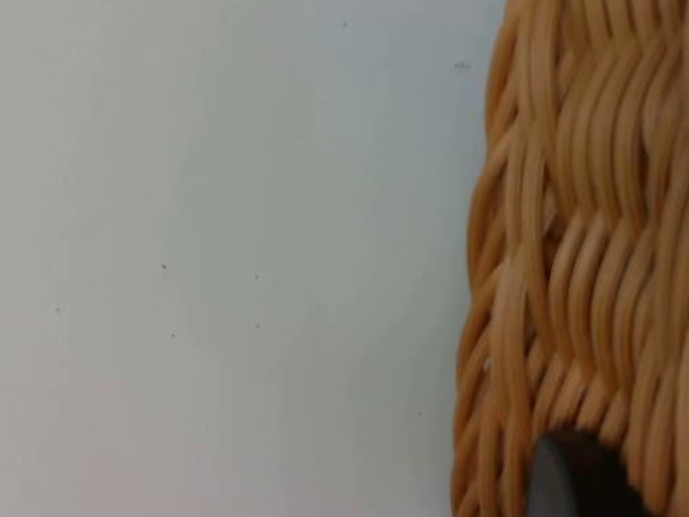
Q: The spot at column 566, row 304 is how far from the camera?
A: 116 mm.
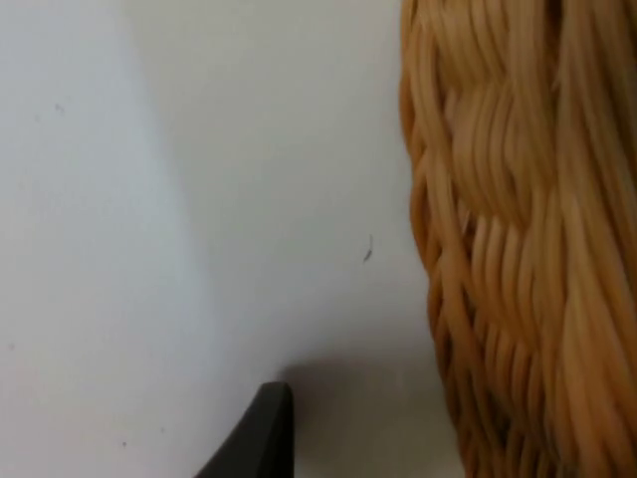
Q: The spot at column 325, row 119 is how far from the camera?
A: 111 mm.
